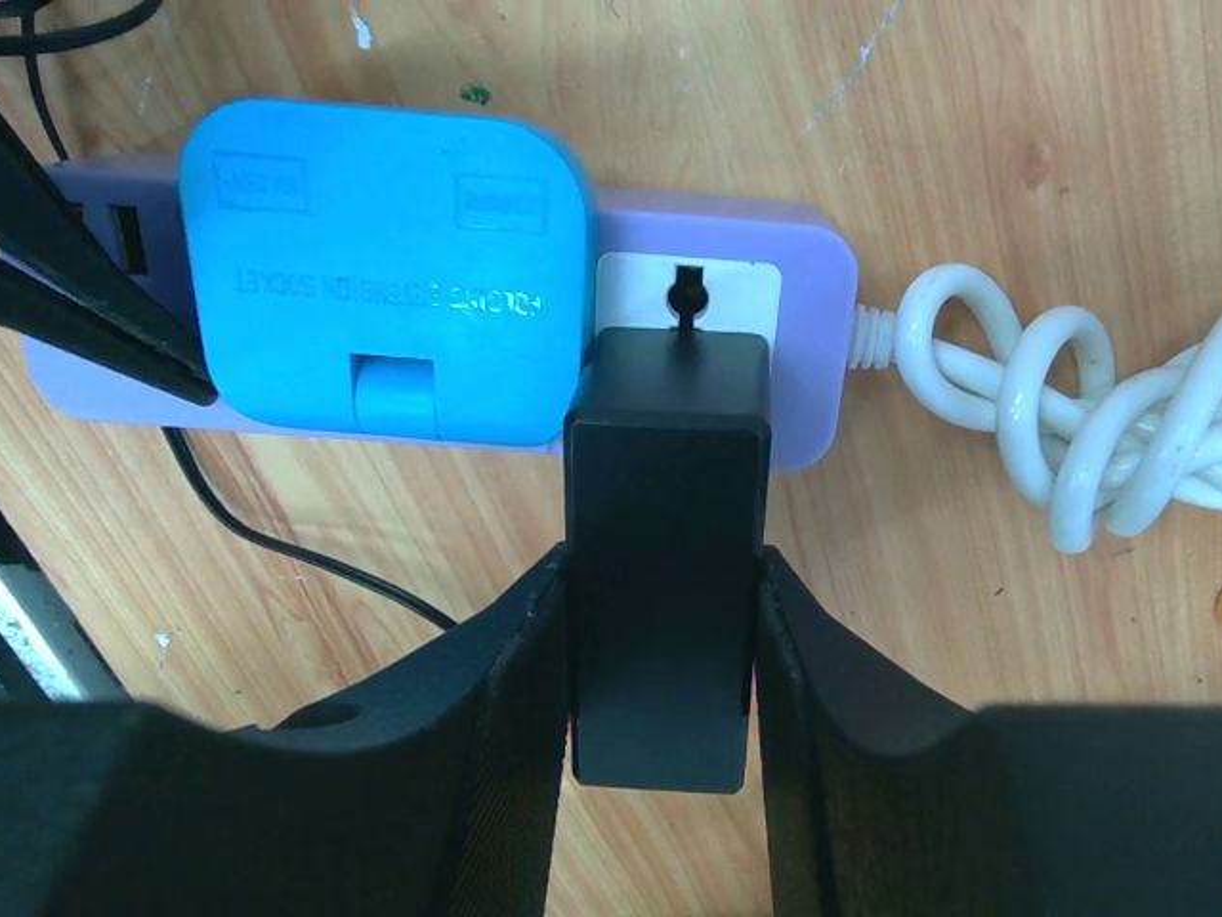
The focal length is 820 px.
Q: If the image were mirrored left-to-right, which side would the blue adapter at [388, 224] be on relative to the purple power strip at [686, 228], left or right?
A: right
Q: To slide the purple power strip at [686, 228] until it touches the blue adapter at [388, 224], which way, right or left, must the purple power strip at [686, 228] be pushed as seen in the image?
A: left
